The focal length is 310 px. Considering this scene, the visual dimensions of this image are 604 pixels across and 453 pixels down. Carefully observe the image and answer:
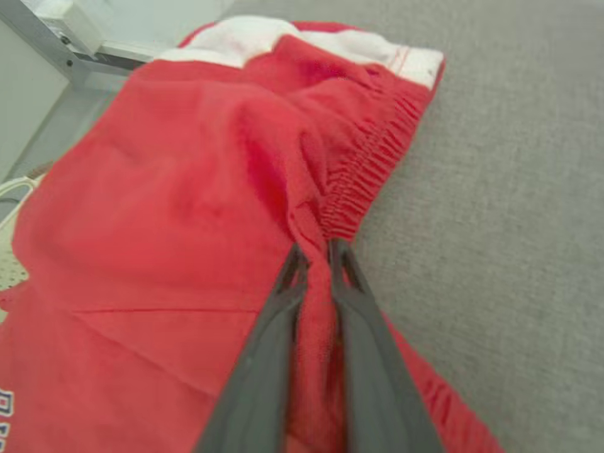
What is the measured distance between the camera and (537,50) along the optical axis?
0.450 feet

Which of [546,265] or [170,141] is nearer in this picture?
[546,265]

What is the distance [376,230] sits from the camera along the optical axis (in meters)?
0.114

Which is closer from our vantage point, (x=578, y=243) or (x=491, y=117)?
(x=578, y=243)

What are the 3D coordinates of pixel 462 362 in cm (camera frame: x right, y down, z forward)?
(5.1, 4.3, 9.2)

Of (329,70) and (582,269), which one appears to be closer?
(582,269)

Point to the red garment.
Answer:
(163, 251)

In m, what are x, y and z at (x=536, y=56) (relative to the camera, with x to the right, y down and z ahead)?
(0.108, -0.079, 0.136)

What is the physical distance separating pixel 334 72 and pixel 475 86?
0.206 feet

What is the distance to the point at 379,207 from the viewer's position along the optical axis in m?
0.118

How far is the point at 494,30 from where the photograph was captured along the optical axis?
146 mm

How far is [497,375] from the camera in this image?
8.9 cm

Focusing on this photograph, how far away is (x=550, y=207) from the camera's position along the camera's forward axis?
0.349 feet

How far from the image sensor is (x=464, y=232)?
10.8cm

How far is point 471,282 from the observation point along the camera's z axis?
0.331 ft

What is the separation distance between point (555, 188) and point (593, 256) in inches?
1.09

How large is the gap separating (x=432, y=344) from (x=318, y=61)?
0.406ft

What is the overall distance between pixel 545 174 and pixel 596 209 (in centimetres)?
2.1
